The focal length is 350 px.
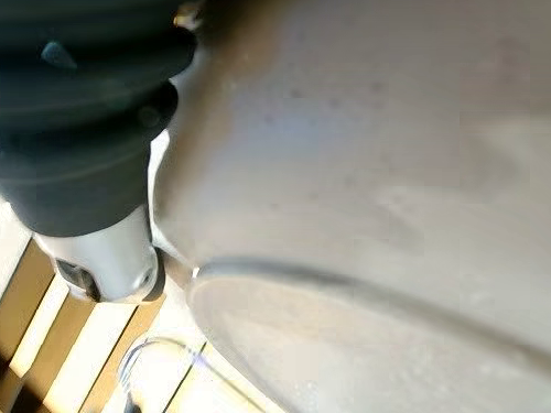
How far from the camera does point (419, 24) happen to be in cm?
6.0

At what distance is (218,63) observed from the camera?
0.228 ft

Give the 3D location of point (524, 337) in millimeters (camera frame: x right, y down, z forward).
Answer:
(46, 25, 72)

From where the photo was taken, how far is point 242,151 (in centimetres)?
7.8

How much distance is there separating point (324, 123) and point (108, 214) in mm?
55

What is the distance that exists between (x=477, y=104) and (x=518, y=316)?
0.134 ft

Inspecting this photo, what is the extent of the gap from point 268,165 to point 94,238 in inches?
1.91

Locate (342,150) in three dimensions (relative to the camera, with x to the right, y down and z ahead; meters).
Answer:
(0.013, -0.011, 0.072)

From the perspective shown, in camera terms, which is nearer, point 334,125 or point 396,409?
point 334,125

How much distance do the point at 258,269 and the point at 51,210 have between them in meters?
0.052

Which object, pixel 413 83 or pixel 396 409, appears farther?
pixel 396 409

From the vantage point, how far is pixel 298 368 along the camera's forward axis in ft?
0.375

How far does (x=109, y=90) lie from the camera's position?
59 mm

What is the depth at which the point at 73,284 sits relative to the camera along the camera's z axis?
0.316 feet

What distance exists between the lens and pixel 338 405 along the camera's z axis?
0.377 ft

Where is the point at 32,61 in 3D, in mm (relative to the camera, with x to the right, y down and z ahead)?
(-39, -23, 51)

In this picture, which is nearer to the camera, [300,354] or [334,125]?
[334,125]

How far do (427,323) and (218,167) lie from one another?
57mm

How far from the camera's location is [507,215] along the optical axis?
6.6 cm

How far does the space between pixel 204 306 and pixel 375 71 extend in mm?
82

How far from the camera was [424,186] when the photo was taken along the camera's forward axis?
2.72 inches
